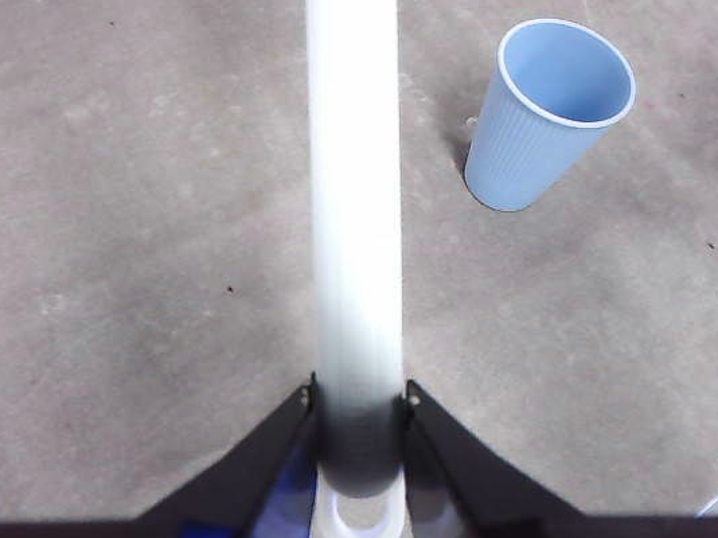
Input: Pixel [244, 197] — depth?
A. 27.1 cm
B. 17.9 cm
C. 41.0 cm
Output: C
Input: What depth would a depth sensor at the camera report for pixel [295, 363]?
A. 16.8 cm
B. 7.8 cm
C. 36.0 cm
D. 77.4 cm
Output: C
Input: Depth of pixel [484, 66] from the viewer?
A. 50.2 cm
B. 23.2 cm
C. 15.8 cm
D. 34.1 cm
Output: A
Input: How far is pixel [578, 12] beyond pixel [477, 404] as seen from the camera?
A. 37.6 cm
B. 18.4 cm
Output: B
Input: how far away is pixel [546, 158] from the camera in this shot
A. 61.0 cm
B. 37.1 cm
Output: B
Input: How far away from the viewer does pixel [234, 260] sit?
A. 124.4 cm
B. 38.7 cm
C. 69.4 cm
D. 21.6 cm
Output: B
